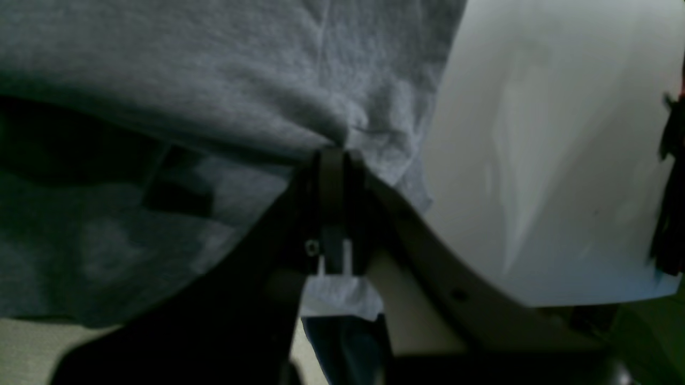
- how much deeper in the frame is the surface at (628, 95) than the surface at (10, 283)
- 0.207 m
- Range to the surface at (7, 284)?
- 0.128 m
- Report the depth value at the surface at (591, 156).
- 0.335 m
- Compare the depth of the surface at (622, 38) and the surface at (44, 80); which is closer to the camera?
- the surface at (44, 80)
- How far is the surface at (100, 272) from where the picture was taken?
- 0.128 m
